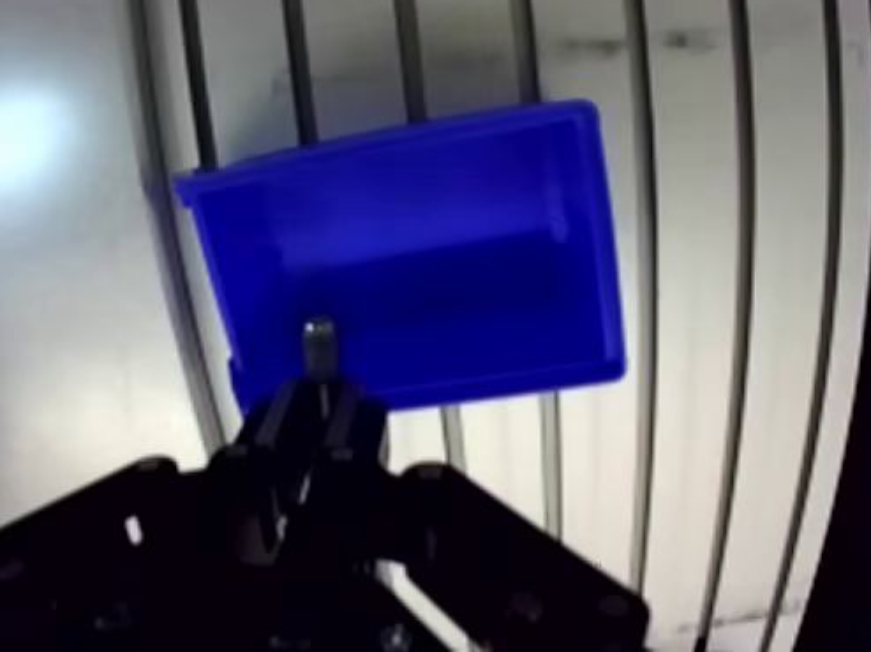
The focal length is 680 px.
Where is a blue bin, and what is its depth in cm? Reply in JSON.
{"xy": [420, 231], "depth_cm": 30.1}
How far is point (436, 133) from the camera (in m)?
0.218
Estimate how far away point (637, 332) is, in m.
0.318
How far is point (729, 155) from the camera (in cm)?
28.3
